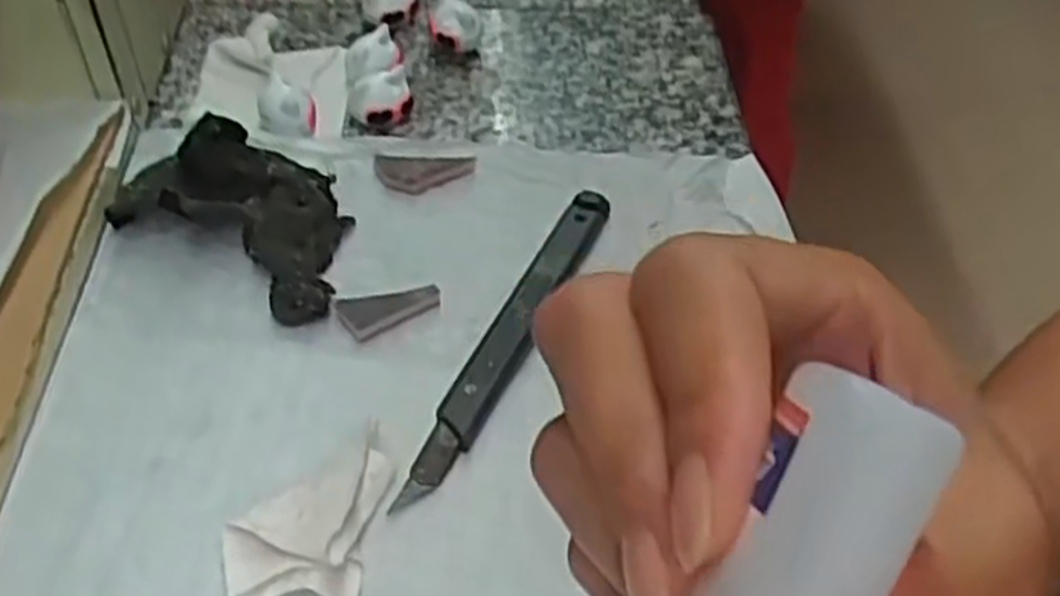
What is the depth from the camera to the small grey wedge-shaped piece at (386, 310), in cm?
35.4
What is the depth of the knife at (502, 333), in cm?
34.4
